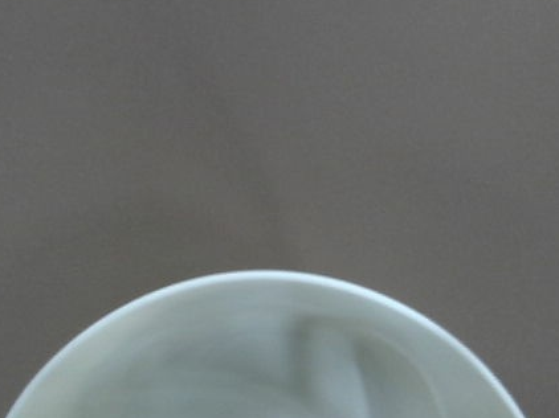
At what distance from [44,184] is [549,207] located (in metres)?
0.14

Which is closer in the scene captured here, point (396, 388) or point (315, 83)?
point (396, 388)

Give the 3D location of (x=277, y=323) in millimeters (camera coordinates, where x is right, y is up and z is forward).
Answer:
(-1, -29, 156)

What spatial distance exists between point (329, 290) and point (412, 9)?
3.35 inches

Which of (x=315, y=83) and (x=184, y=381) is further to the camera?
(x=315, y=83)

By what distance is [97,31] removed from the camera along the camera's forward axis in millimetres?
177

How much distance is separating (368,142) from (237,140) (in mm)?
37

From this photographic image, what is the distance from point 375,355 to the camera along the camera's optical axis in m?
0.16

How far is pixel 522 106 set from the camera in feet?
0.59

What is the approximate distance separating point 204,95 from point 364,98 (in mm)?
45

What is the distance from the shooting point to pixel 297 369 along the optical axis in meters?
0.16

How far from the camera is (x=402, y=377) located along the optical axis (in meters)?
0.15

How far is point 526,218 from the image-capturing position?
17.8 centimetres

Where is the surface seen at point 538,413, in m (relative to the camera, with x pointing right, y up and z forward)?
(0.072, -0.057, 0.174)

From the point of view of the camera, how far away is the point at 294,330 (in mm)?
157

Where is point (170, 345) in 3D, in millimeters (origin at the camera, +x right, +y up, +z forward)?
(-28, -35, 153)

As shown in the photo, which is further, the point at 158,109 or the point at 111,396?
the point at 158,109

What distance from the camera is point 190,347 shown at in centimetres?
15.5

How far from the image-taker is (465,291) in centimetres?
17.6

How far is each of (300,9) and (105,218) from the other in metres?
0.08

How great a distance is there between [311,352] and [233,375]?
0.070 feet
